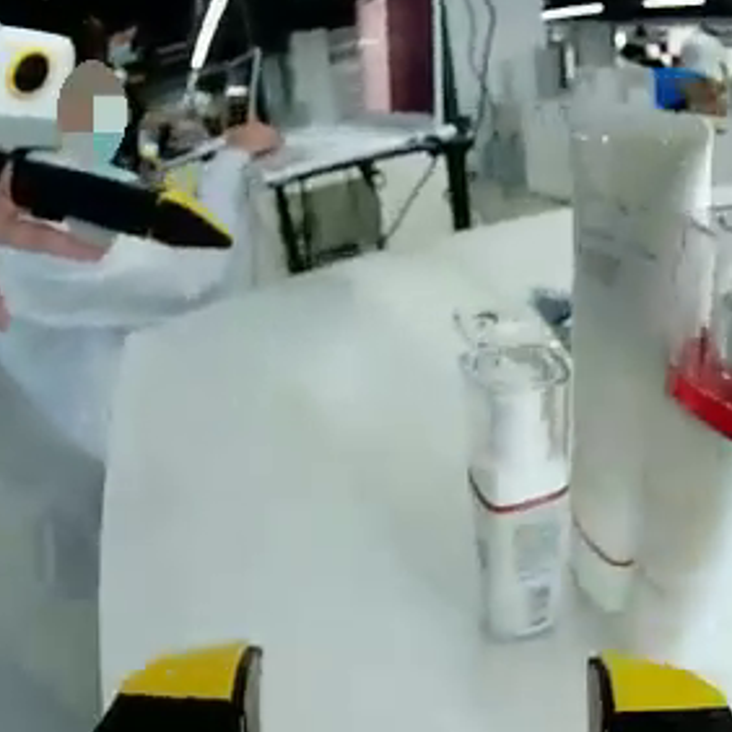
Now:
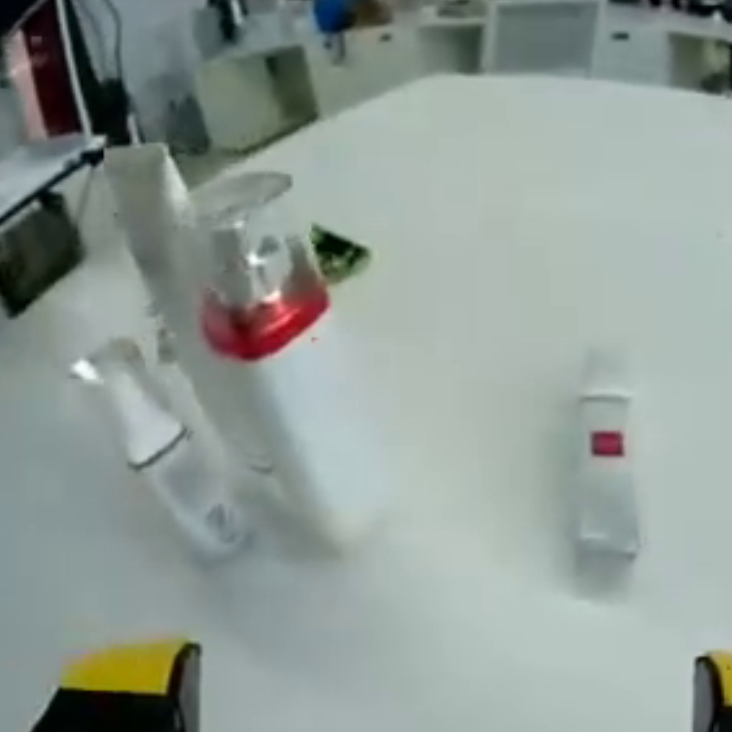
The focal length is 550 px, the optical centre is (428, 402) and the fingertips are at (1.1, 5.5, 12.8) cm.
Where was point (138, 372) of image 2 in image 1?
[546, 396]
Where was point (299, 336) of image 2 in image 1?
out of view
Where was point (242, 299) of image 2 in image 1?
out of view
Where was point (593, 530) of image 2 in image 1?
out of view
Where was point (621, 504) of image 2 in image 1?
out of view
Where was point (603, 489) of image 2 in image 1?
out of view
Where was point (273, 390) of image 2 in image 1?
out of view
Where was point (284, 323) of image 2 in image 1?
out of view
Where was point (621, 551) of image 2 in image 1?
out of view
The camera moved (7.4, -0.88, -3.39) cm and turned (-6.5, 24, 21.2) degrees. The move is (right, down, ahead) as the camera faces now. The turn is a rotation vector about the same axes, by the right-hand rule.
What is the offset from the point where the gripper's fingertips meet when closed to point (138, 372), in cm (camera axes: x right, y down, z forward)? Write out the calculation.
Same point in image 1: (546, 396)
Lens distortion: too large to triangulate
Depth ≈ 18.5 cm
Right of the camera ≈ -10.8 cm
Down from the camera ≈ -1.1 cm
From the fingertips = (right, down, depth) - fingertips = (-10.8, -1.1, 18.5) - (1.1, 5.5, 12.8) = (-11.9, -6.6, 5.7) cm
Would the fingertips close on that exact spot? no
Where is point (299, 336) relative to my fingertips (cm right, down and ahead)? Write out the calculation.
Same point in image 1: out of view, so can't triangulate
Depth ≈ 17.1 cm
Right of the camera = (x - centre x) * depth / focal length = (299 - 428) * 17.1 / 550 = -4.0 cm
Down from the camera = (y - centre y) * depth / focal length = (336 - 402) * 17.1 / 550 = -2.1 cm
From the fingertips = (right, down, depth) - fingertips = (-4.0, -2.1, 17.1) - (1.1, 5.5, 12.8) = (-5.1, -7.6, 4.3) cm
Would the fingertips close on that exact spot? no
